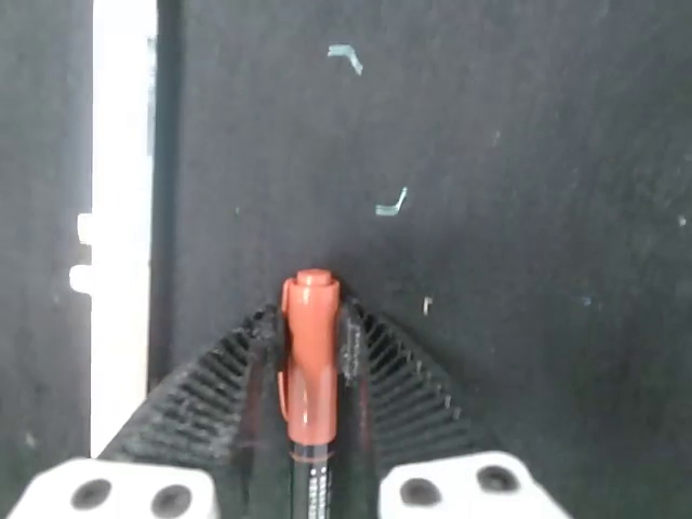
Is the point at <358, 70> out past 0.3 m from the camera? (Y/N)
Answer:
N
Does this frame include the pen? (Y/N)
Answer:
Y
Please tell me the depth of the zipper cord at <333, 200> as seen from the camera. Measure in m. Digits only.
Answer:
not found
